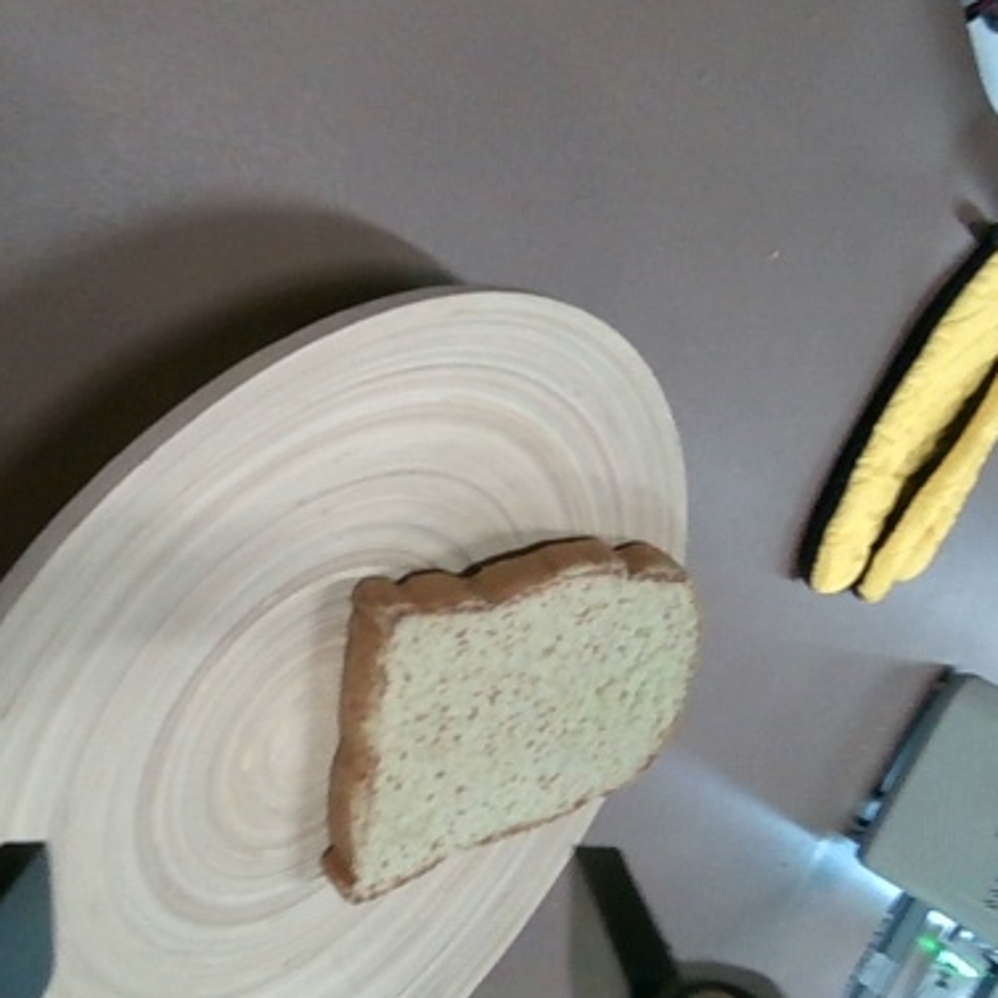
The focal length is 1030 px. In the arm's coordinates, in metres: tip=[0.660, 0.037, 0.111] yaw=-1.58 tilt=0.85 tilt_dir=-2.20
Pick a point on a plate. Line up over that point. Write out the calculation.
Plate: pixel (157, 681)
Where the gripper would land: (49, 676)
Offset right in the picture ≈ 0.031 m
Offset up in the picture ≈ -0.029 m
Picture right, in the arm's axes = (cos(yaw), sin(yaw)) = (cos(-1.58), sin(-1.58)) = (-0.009, -1.000)
Picture up, in the arm's axes = (-sin(yaw), cos(yaw)) = (1.000, -0.009)
Move = offset right · picture right + offset up · picture up = 0.031 · (-0.009, -1.000) + (-0.029) · (1.000, -0.009) = (-0.029, -0.031) m
Goal = tip + move = (0.660, 0.037) + (-0.029, -0.031) = (0.631, 0.006) m
Distance to move = √((-0.029)² + (-0.031)²) = 0.042 m
Lined up to begin with (within 0.02 m)? 0.042 ≥ 0.02, so no
